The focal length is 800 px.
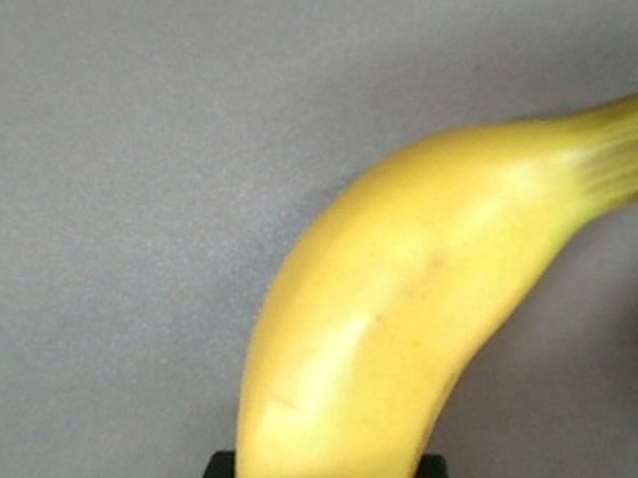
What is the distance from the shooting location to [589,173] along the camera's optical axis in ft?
0.449

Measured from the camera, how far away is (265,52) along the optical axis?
0.180 m

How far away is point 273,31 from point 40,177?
67 mm

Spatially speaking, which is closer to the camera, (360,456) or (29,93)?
(360,456)

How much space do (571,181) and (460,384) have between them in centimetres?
5.9

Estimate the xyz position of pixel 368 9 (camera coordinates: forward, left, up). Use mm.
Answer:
(173, -11, 50)

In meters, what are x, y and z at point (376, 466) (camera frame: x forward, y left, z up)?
(0.138, -0.010, -0.039)

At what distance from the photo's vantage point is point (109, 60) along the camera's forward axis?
0.189 metres

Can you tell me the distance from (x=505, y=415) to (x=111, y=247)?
0.327 ft

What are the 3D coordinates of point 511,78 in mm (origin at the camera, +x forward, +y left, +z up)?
(167, -41, 34)

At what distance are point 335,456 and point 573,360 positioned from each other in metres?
0.063

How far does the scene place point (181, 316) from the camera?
0.625ft

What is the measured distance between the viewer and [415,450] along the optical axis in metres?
0.143

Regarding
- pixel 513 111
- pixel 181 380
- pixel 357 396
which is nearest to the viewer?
pixel 357 396

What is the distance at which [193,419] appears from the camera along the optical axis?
19.2cm

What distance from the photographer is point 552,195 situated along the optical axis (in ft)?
0.447

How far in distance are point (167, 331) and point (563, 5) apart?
116 mm

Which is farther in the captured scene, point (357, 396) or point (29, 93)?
point (29, 93)

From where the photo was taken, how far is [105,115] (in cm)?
19.0

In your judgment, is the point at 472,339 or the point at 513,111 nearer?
the point at 472,339

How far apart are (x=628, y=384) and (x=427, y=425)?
5.3 cm

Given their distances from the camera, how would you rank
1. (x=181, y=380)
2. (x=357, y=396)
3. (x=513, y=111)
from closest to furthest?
(x=357, y=396) → (x=513, y=111) → (x=181, y=380)

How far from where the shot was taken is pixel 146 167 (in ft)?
0.620
